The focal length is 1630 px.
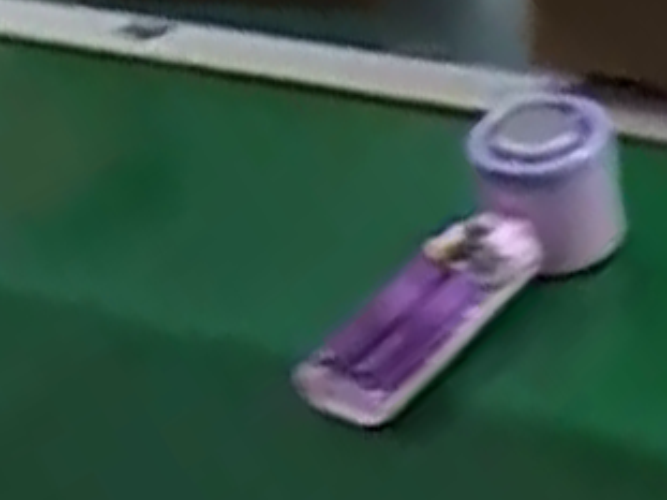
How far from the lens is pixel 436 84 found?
812mm

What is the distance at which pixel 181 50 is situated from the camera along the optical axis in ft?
2.939

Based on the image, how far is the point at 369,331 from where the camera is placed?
616mm

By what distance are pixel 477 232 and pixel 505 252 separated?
0.044 feet

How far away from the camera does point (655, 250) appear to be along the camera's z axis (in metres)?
0.698

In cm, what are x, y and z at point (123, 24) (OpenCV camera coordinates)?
(-11.6, -12.5, 91.6)

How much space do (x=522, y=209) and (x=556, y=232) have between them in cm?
1.9

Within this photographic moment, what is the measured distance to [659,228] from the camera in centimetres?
70.1

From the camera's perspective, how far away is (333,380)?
0.596 metres

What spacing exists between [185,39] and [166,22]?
0.86 inches

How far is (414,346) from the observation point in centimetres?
59.0

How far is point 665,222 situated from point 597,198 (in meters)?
0.069

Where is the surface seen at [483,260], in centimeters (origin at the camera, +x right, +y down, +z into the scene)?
(5.9, 0.4, 63.6)

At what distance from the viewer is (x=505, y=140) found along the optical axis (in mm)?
663

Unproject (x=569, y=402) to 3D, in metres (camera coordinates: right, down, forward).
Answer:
(0.111, 0.072, 0.756)

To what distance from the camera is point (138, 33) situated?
3.011 ft
